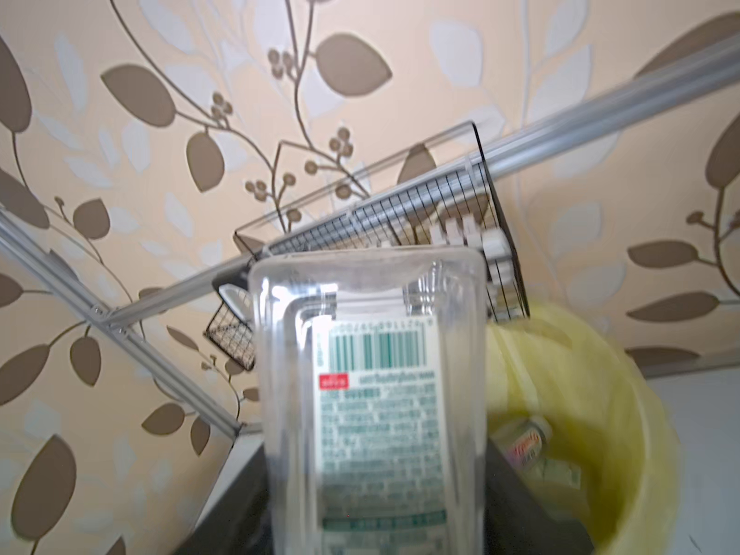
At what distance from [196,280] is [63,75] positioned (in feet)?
1.054

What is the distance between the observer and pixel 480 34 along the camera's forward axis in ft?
1.027

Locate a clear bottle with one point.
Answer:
[373, 384]

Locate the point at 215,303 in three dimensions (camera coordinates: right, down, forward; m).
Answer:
(-0.307, 0.047, 0.629)

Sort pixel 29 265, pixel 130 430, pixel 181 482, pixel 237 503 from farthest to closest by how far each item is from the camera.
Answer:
pixel 181 482
pixel 130 430
pixel 29 265
pixel 237 503

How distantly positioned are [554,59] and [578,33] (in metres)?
0.026

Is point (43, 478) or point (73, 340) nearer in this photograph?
point (43, 478)

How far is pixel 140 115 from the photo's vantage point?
43.3 centimetres

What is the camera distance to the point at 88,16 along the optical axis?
0.374 meters

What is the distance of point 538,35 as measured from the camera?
30.4cm

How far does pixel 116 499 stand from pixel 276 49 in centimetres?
85.2

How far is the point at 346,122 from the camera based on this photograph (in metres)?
0.386

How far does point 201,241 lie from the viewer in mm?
542

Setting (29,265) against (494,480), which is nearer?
(494,480)

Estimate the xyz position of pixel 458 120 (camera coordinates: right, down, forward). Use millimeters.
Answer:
(105, -174, 362)

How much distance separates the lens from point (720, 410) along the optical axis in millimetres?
419

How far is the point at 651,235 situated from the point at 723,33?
0.671 feet

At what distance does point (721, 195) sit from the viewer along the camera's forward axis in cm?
35.4
